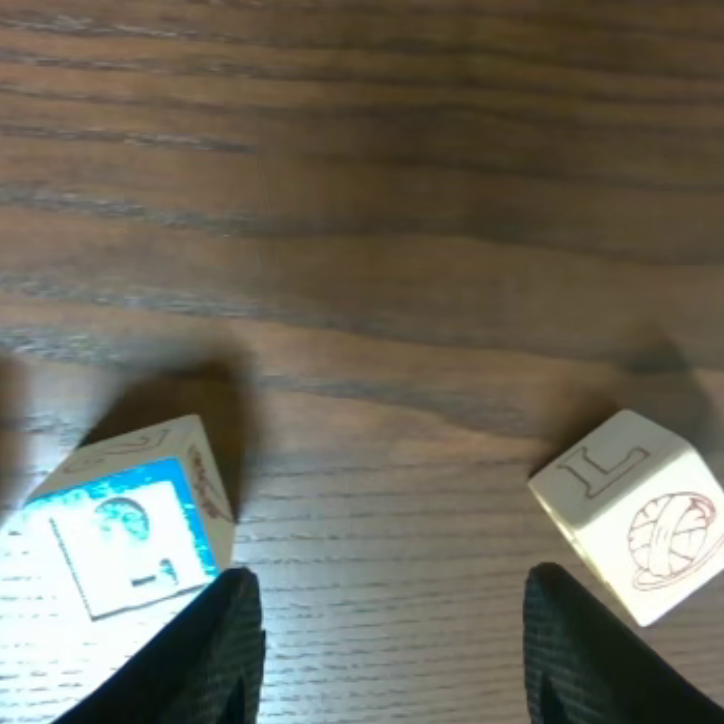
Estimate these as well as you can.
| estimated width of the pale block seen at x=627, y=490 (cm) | 3.1 |
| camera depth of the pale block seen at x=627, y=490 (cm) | 13.7 |
